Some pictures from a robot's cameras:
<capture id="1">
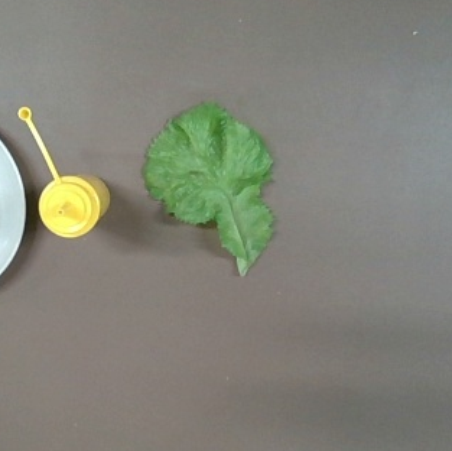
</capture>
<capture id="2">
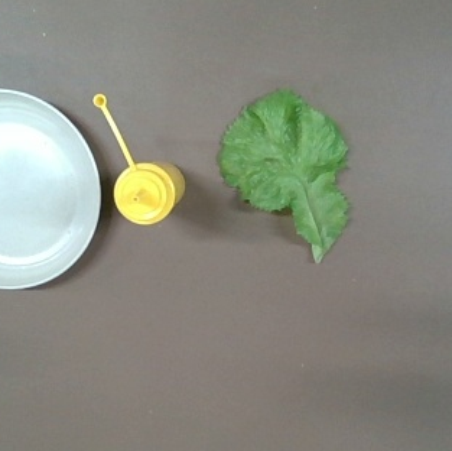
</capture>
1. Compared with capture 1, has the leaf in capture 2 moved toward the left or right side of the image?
Right.
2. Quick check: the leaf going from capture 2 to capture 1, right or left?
Left.
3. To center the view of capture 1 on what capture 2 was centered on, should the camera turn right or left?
Left.
